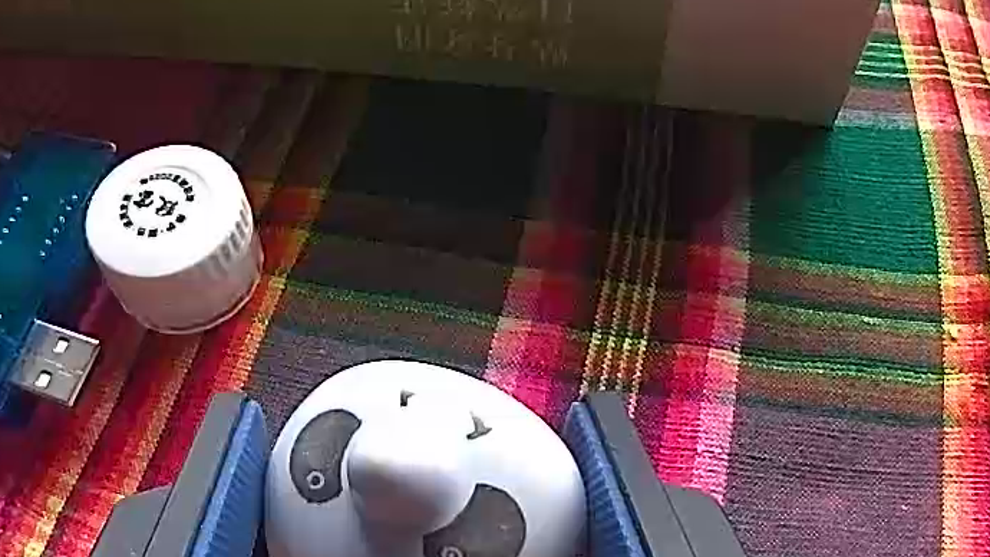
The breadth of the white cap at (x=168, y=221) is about 2.6 cm.
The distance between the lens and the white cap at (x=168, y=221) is 13.6 cm.
